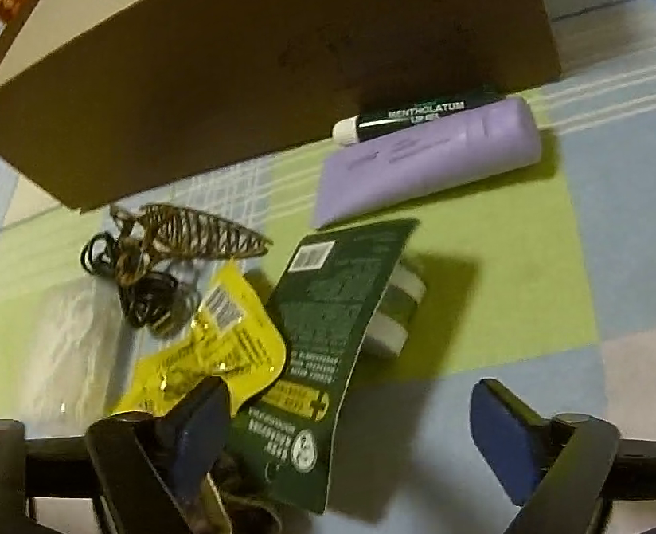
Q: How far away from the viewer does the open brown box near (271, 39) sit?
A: About 251 mm
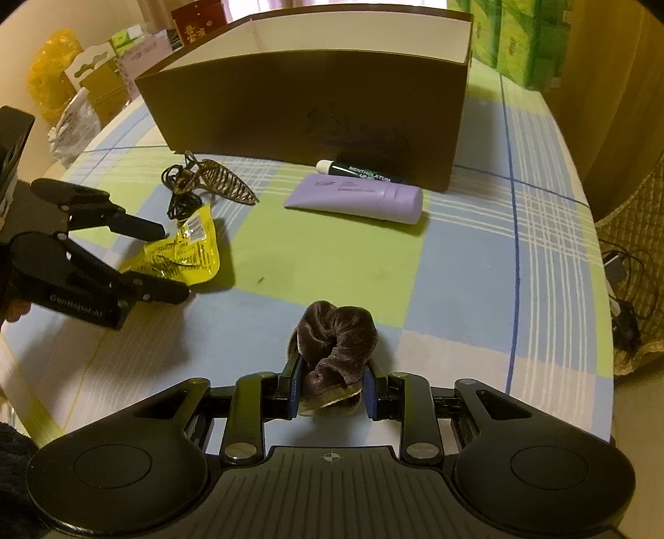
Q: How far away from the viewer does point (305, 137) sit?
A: About 251 mm
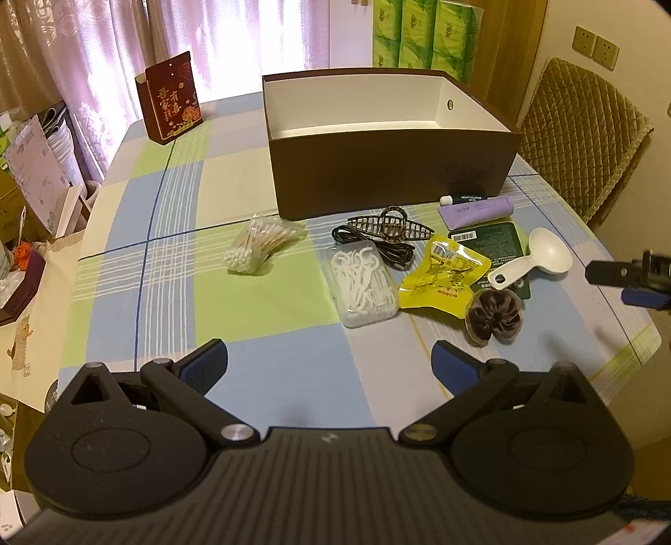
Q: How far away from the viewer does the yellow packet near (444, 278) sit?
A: About 308 mm
